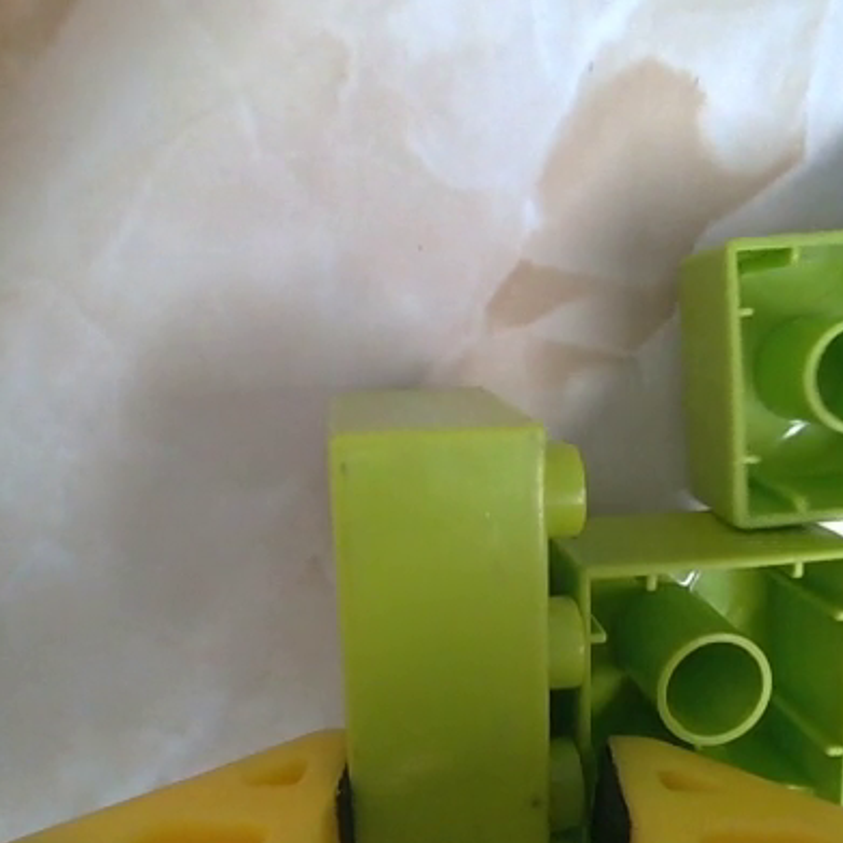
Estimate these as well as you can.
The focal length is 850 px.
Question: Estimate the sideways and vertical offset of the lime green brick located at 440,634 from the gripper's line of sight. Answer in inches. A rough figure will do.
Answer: left by 0 in / up by 1 in

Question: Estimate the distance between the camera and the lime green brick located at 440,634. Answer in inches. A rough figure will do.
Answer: 3 in

